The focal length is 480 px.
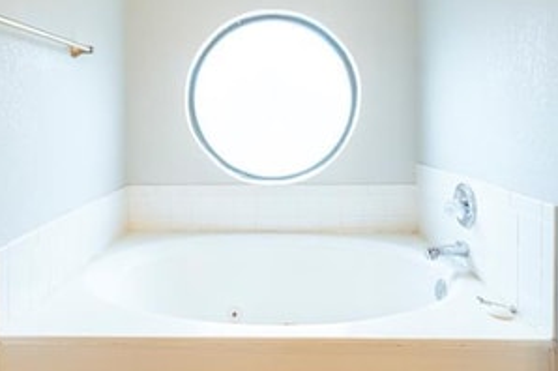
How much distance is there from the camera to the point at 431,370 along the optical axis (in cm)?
138

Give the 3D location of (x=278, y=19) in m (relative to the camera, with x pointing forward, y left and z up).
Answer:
(2.36, 0.01, 0.86)

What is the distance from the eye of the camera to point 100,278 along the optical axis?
5.93 feet

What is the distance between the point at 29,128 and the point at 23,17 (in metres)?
0.32

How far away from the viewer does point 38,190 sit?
147 cm

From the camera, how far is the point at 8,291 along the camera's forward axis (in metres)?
1.34

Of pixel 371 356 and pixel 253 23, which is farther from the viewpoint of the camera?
pixel 253 23

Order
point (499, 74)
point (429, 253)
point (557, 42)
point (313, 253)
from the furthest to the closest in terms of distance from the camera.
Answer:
point (313, 253), point (429, 253), point (499, 74), point (557, 42)

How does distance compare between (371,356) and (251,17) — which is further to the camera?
(251,17)

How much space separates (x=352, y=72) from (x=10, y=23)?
1.65 metres

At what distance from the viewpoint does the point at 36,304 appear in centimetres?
150

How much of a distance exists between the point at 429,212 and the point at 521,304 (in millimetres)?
818

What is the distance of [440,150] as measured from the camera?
6.92 feet

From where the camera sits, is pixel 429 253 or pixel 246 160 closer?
pixel 429 253

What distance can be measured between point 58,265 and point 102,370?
1.45ft

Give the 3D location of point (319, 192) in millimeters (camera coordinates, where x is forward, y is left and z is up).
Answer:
(2445, -195, -12)

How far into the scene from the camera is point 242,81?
269 cm

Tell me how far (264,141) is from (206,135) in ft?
1.99

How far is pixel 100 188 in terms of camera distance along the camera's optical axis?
2.04 metres

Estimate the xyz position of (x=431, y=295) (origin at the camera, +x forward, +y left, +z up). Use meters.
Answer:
(1.99, -0.59, -0.40)

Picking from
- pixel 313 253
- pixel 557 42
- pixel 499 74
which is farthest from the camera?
pixel 313 253

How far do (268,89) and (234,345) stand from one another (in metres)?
1.98

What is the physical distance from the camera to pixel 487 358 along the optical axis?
1374 millimetres
